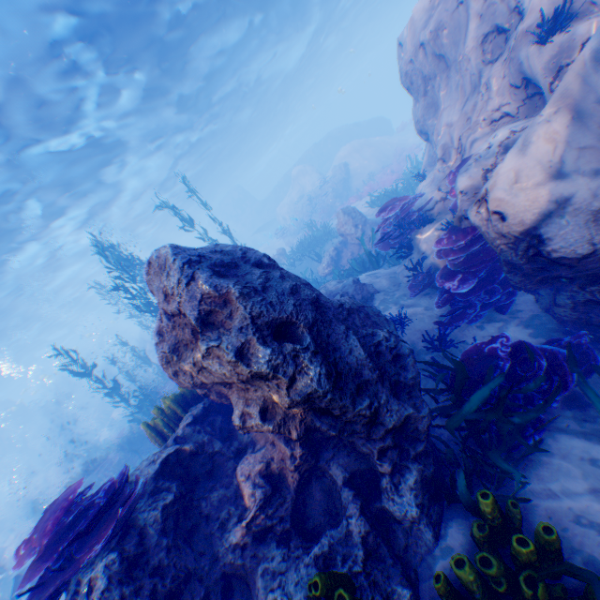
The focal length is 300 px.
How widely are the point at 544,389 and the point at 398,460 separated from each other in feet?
7.00

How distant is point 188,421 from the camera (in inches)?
188

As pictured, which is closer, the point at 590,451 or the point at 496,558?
the point at 496,558

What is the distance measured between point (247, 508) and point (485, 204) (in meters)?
5.43

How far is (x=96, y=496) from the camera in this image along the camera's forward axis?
153 inches

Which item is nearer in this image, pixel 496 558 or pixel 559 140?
pixel 496 558

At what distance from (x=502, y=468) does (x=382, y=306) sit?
4298mm

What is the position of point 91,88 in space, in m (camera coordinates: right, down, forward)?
(-8.63, -8.75, 12.41)

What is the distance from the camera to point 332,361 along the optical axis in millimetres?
3510

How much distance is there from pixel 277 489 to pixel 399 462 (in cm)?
162

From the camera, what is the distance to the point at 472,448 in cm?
366

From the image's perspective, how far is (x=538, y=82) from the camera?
17.3 feet

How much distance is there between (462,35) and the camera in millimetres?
6816

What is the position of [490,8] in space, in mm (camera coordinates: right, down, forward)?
(3908, -5962, 6145)

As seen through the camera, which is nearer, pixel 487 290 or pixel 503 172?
pixel 503 172

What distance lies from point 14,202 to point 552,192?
20290 mm

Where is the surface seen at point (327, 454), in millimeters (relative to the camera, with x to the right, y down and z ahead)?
(369, 2058, 4004)

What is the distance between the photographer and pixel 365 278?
8914 mm

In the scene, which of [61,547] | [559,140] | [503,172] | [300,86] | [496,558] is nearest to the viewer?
[496,558]

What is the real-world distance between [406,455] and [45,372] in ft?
289

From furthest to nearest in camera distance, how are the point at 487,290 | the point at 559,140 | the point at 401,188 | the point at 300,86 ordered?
the point at 300,86, the point at 401,188, the point at 487,290, the point at 559,140

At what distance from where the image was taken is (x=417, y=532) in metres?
3.26

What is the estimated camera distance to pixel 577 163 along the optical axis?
3600 millimetres
